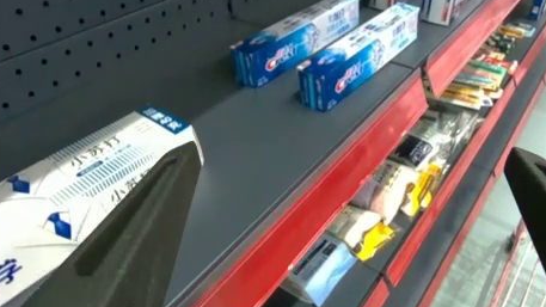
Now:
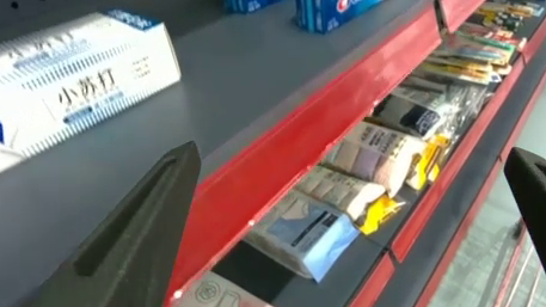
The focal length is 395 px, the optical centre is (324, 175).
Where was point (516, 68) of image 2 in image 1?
[508, 90]
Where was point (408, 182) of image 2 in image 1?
[402, 209]
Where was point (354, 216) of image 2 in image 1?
[351, 244]
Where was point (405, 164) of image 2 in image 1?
[399, 193]
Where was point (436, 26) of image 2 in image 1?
[424, 94]
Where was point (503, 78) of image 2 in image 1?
[494, 101]
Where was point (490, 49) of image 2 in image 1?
[482, 73]
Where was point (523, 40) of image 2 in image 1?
[515, 62]
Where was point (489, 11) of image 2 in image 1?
hidden
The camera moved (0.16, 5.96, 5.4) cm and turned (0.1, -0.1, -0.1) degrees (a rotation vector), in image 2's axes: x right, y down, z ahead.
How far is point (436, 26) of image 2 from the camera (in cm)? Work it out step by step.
Same point in image 1: (424, 94)
Lens distortion: small
With the camera's turn undone = (424, 94) rotated by (-0.1, 0.1, 0.1) degrees = (425, 95)
Parallax in y = 95 - 26 = 69 px
Pixels from centre = 95 - 175 = -80 px
Depth = (focal length * move down - pixels from centre * move ahead) / parallax = (395 * 5.96 - (-80) * 5.4) / 69 = (2354.2 - (-432)) / 69 = 2786.2 / 69 = 40.4 cm
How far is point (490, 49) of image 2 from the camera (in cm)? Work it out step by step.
Same point in image 1: (482, 73)
Lens distortion: small
With the camera's turn undone = (482, 73) rotated by (-0.1, 0.1, 0.1) degrees = (483, 74)
Parallax in y = 74 - 49 = 25 px
Pixels from centre = 74 - 175 = -101 px
Depth = (focal length * move down - pixels from centre * move ahead) / parallax = (395 * 5.96 - (-101) * 5.4) / 25 = (2354.2 - (-545.4)) / 25 = 2899.6 / 25 = 116.0 cm
